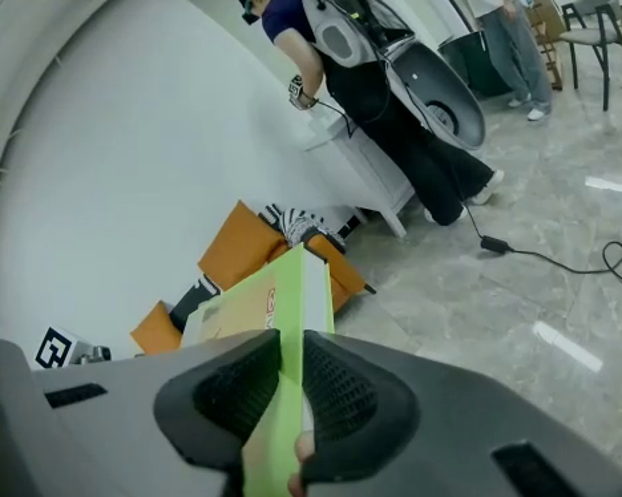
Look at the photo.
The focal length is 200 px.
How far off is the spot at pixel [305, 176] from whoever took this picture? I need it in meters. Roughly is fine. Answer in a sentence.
Relative to the camera, the spot at pixel [305, 176] sits at a depth of 1.41 m.
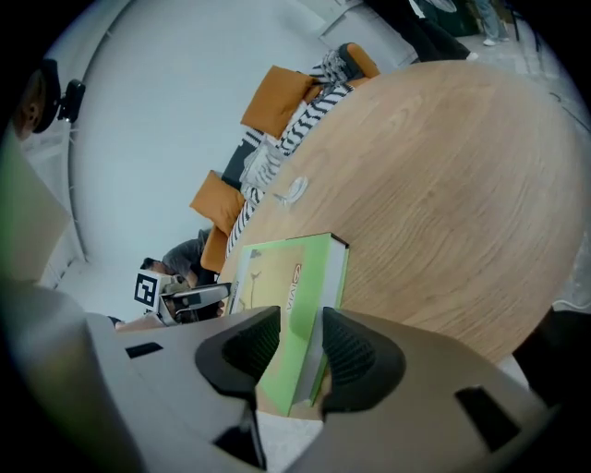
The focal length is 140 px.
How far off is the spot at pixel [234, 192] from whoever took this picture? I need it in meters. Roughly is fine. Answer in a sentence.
Relative to the camera, the spot at pixel [234, 192] sits at a depth of 1.07 m.
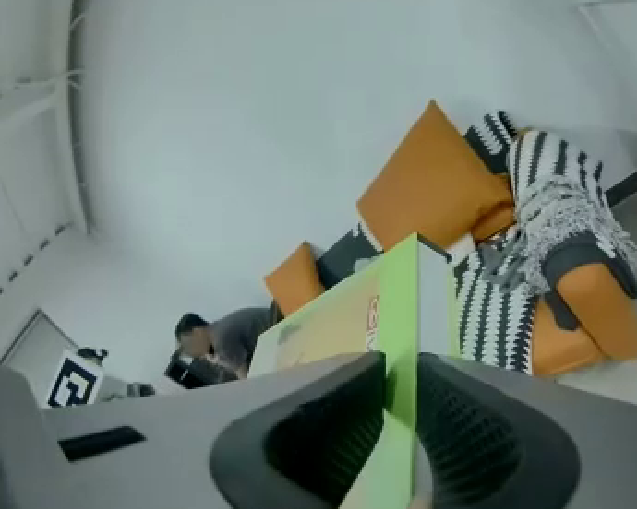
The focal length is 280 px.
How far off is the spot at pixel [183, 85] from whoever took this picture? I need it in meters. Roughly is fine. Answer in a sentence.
Relative to the camera, the spot at pixel [183, 85] sits at a depth of 1.23 m.
